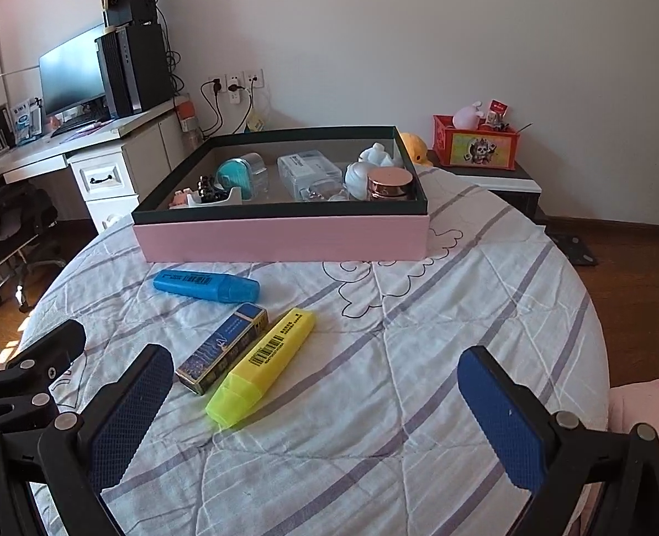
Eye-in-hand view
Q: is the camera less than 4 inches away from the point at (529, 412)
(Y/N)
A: Y.
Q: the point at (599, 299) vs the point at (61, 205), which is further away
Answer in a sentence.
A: The point at (61, 205) is more distant.
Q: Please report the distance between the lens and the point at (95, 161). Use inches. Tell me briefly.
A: Somewhere near 38.5 inches.
